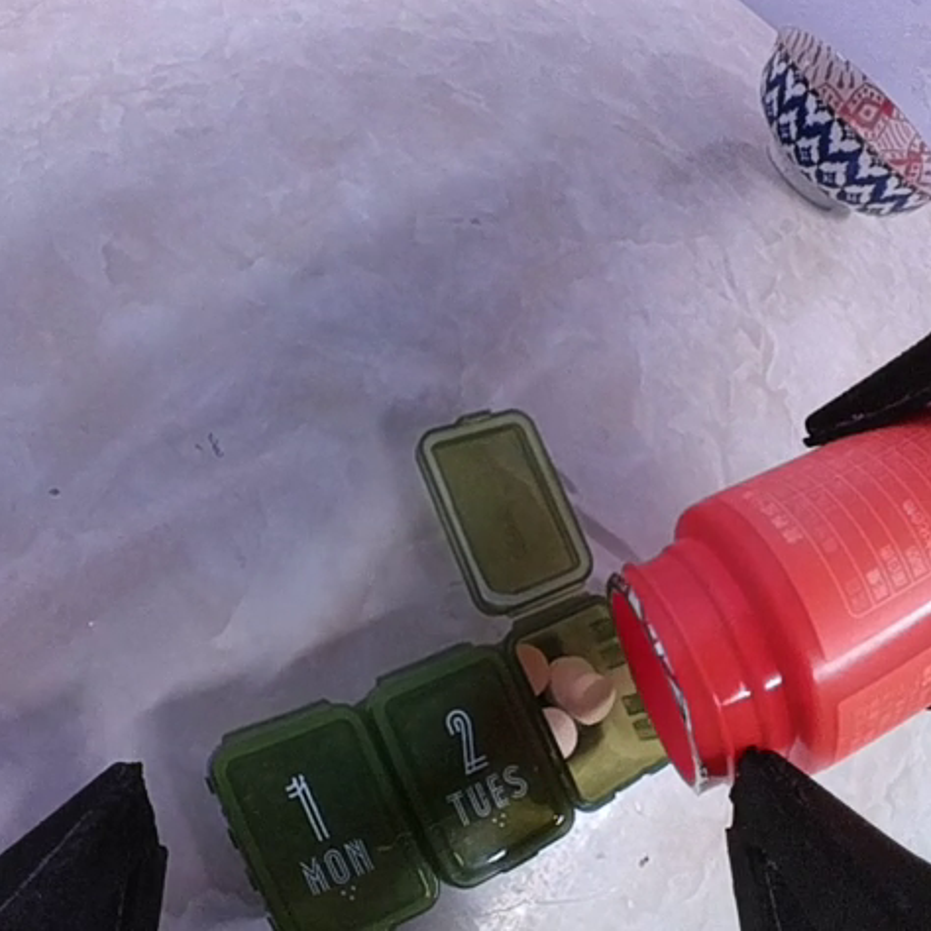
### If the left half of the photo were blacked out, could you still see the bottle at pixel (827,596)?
yes

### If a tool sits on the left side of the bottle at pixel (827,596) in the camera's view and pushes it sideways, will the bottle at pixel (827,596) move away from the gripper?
yes

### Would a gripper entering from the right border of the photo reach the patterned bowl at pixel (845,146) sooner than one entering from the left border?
yes

